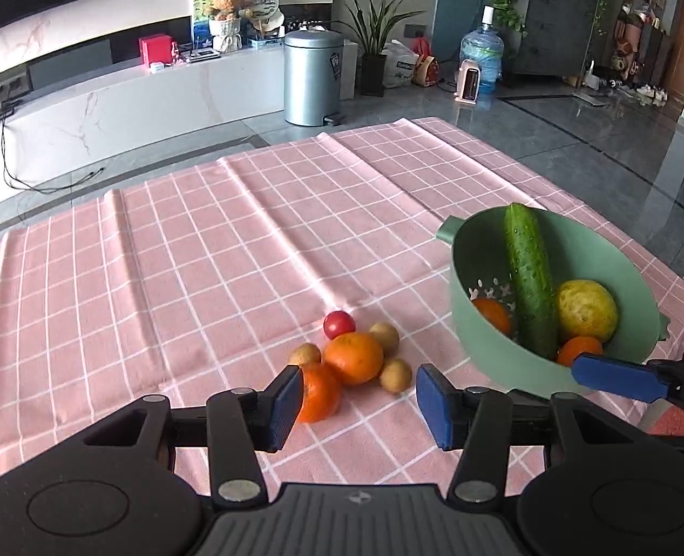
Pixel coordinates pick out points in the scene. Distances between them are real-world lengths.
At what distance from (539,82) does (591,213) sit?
306.1 centimetres

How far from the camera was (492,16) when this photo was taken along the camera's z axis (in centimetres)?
202.8

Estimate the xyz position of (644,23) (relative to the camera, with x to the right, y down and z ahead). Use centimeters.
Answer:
(370.2, -317.1, 313.9)

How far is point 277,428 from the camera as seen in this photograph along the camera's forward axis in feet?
0.334

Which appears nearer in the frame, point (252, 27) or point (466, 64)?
point (252, 27)

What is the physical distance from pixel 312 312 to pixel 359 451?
137 mm

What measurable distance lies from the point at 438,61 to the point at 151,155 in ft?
6.325

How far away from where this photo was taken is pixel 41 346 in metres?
0.305

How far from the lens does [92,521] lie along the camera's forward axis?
0.045 m

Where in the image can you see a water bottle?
(481, 58)

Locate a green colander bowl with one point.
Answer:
(492, 371)

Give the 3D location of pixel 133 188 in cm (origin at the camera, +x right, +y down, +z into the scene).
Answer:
(-29.3, -12.4, 50.2)

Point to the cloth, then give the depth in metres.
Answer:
(195, 268), 0.394 metres

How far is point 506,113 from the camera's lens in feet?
6.605

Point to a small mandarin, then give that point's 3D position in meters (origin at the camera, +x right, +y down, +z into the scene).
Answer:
(322,395), at (-0.014, 0.080, 0.265)

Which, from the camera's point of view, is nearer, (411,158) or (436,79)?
(411,158)

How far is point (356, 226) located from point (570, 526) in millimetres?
422

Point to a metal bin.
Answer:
[311,76]

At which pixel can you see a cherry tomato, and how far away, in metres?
(339,323), 0.323 metres

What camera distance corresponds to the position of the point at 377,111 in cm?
183.6

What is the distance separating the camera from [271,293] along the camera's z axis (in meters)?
0.375

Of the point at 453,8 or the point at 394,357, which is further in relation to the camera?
the point at 453,8

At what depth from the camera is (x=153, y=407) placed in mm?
87
